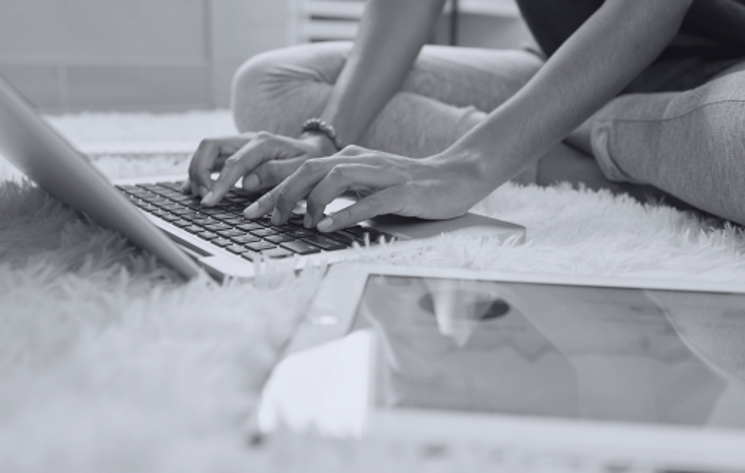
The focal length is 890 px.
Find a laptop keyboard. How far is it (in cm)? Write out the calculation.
Location: (242, 228)
Endpoints: (119, 188), (391, 240)
Size in the image = sqrt((391 - 119)^2 + (240 - 188)^2) = 277 px
Real size: about 22.0 cm
Distance from the camera = focal length * real size / size in the image = 890 * 22.0 / 277 = 70.7 cm
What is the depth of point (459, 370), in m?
0.506
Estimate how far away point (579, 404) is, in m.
0.480
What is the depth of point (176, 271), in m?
0.610
